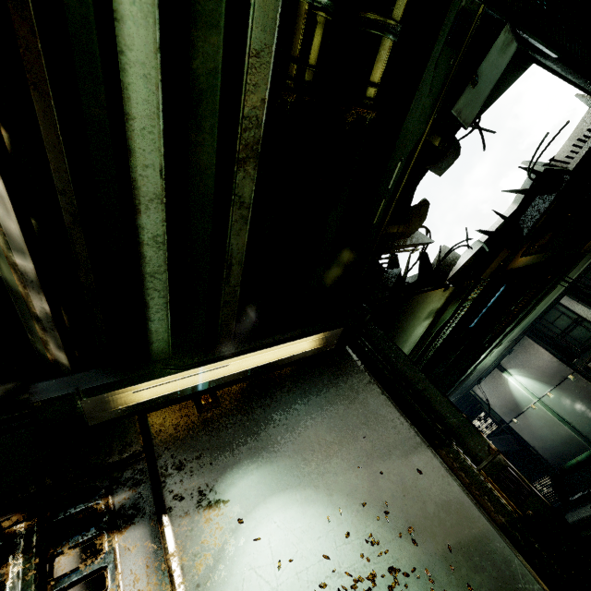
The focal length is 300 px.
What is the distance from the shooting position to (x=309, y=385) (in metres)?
2.13

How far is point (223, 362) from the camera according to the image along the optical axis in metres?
1.81

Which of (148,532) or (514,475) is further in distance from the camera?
(514,475)

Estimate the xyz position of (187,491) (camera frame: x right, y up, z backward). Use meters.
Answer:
(-0.54, -0.98, -1.47)

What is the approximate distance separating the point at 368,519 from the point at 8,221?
83.9 inches

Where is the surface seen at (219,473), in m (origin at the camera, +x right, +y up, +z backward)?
(-0.40, -0.94, -1.57)

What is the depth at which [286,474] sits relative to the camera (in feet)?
5.38

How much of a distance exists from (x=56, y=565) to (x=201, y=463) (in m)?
0.63

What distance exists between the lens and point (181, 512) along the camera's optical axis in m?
1.40

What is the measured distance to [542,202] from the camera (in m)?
4.13

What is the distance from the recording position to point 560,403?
10.2 meters

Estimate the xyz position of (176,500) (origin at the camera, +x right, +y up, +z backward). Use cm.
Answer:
(-58, -100, -144)

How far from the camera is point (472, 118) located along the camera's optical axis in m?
2.23

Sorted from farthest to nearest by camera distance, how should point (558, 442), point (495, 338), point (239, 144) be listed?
point (558, 442) → point (495, 338) → point (239, 144)

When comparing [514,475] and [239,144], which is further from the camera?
[514,475]

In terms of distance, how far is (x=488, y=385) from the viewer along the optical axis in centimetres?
1220

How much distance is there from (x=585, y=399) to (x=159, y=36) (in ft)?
45.4

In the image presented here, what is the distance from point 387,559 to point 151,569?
3.54 feet

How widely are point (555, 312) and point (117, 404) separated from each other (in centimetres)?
1284

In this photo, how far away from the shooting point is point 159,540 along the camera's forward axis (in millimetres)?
1288

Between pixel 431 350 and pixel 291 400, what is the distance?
15.5ft

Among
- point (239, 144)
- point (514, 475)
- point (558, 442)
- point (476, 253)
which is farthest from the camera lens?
point (558, 442)

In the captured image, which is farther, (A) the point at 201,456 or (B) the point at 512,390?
(B) the point at 512,390
